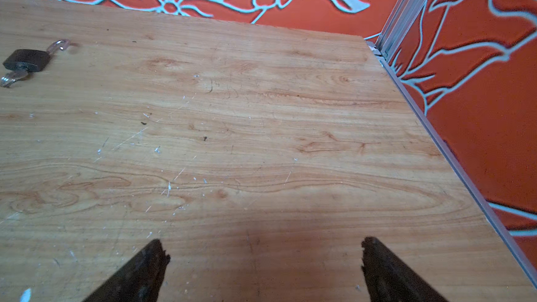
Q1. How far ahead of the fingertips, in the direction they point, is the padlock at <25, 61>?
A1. about 195 millimeters

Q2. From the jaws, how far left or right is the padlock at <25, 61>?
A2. 279 millimeters left

